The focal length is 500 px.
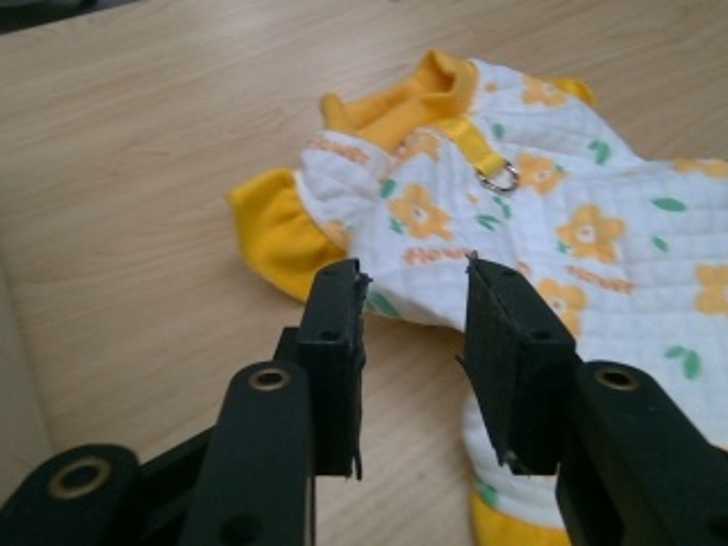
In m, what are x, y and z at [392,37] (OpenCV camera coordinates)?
(0.021, -0.172, 0.360)

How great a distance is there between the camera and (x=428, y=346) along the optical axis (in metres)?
0.209

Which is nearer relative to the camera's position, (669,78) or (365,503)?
(365,503)

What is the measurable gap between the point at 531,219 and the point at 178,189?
18.2 centimetres

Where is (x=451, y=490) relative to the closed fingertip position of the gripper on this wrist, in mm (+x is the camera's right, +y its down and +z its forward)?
(21, 75, 63)

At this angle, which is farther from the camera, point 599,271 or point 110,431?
point 599,271

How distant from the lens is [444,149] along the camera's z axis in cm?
24.4

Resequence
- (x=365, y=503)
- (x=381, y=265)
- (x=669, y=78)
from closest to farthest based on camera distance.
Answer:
(x=365, y=503) → (x=381, y=265) → (x=669, y=78)

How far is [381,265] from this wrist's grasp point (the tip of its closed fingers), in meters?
0.085

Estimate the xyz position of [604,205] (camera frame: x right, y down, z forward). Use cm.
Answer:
(11.4, -3.2, 23.5)

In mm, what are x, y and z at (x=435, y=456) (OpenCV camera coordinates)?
(26, 68, 182)

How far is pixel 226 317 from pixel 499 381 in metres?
0.155

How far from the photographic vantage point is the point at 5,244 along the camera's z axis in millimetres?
237

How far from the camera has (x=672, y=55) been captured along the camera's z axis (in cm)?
35.5

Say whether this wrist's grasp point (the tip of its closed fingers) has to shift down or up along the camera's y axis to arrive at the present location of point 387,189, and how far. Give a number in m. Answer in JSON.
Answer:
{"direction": "up", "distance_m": 0.039}

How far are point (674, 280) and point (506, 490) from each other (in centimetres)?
11.9

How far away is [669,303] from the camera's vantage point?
208 mm

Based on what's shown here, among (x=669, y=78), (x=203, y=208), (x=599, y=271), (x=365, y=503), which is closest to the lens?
(x=365, y=503)

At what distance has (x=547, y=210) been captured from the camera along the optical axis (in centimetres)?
24.2

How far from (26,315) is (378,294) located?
15.5 cm

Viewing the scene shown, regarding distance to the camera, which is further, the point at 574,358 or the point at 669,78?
the point at 669,78

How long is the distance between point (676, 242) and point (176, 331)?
222 mm

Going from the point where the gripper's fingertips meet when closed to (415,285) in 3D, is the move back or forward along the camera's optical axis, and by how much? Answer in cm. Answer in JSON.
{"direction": "forward", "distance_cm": 8.0}

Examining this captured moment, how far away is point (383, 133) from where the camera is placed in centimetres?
25.3

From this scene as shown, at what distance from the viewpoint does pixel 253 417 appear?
0.208 feet

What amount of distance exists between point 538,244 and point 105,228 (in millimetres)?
210

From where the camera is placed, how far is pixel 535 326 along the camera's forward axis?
0.078 metres
